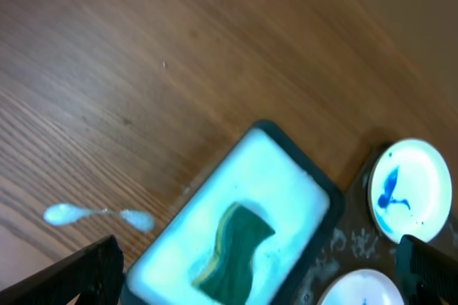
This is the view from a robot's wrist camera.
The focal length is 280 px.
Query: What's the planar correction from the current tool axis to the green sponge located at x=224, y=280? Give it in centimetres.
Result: left 4.6 centimetres, down 22.7 centimetres
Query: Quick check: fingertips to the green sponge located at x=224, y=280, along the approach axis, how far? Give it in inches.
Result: 6.8 inches
